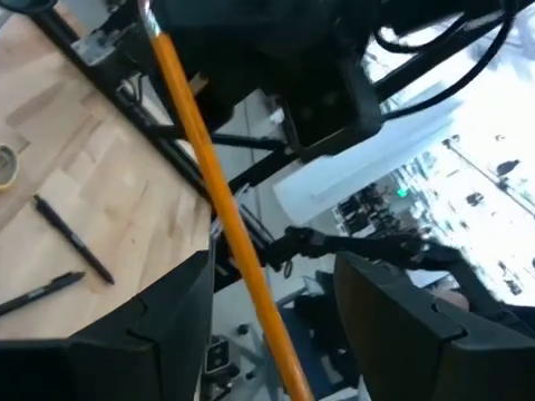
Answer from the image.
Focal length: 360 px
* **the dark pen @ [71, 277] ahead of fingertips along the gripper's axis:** 25.4 cm
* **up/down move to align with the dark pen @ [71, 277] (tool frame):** Down by 16.1 cm
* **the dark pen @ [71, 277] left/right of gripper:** Left
